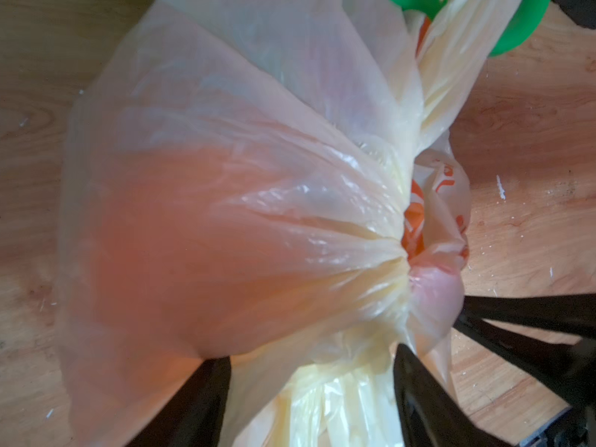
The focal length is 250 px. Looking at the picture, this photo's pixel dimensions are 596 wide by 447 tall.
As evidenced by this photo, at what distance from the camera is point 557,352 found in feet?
0.394

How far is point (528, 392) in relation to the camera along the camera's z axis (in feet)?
0.992

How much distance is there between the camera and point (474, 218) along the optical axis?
26.1 centimetres

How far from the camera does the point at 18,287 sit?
0.153 meters

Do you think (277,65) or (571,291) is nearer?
(277,65)

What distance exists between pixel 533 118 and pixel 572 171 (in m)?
0.102

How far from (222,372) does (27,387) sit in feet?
0.519

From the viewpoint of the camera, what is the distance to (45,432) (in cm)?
16.1

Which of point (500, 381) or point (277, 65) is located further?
point (500, 381)

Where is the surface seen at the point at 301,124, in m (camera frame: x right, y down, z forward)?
(0.001, -0.030, 0.080)

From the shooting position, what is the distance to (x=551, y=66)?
0.290 metres

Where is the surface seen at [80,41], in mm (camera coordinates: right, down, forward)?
(-130, -102, 154)

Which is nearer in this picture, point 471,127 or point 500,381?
point 471,127

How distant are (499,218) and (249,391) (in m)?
0.315

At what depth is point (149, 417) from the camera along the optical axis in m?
0.095

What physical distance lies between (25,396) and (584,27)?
2.096ft

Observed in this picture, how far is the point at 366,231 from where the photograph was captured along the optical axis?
87 mm

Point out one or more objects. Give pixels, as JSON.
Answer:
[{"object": "fruit", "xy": [164, 248]}]
